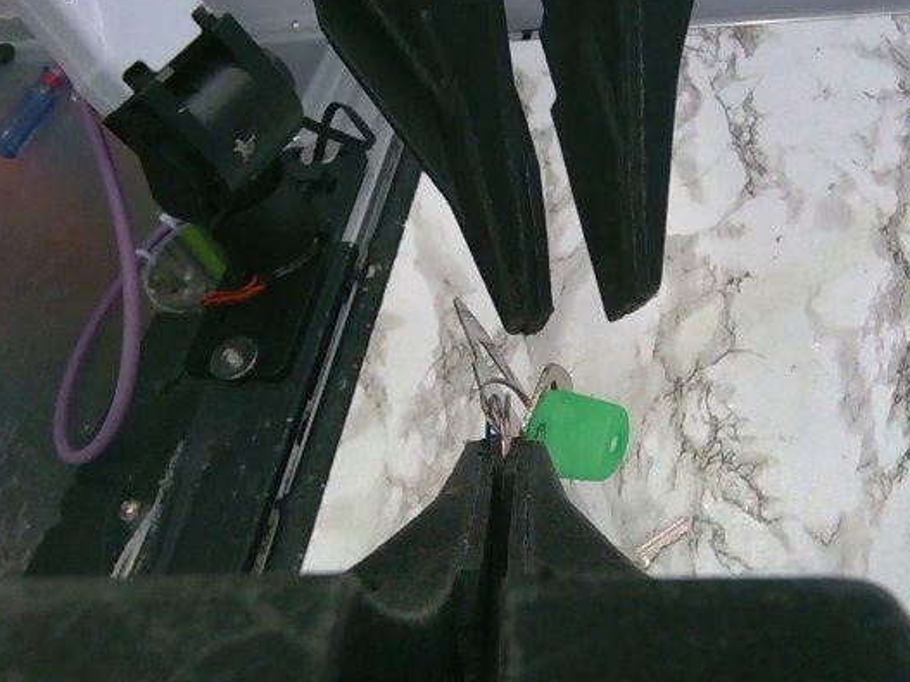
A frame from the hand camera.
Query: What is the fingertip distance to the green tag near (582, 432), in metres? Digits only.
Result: 0.025
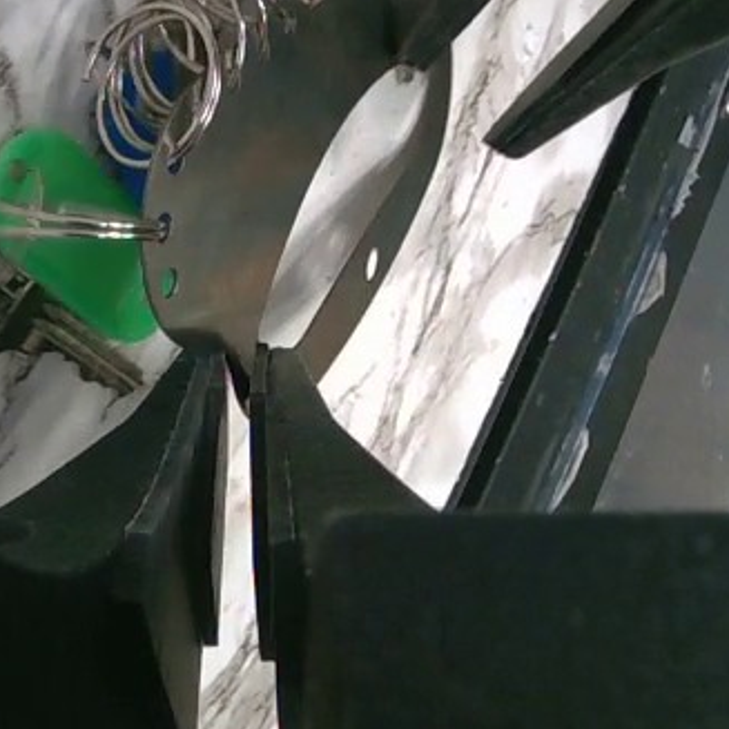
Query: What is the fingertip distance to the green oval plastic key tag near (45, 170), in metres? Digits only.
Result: 0.046
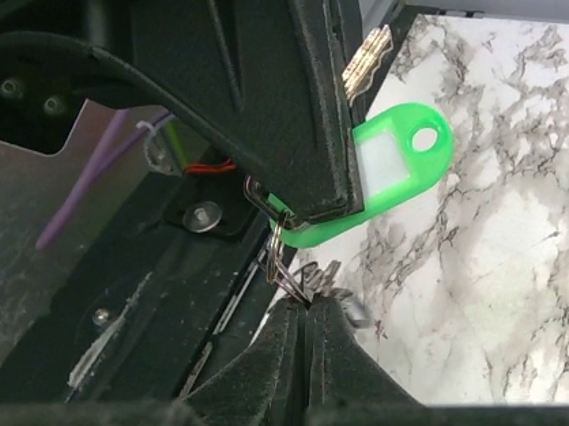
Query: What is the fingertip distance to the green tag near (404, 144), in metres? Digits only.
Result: 0.055
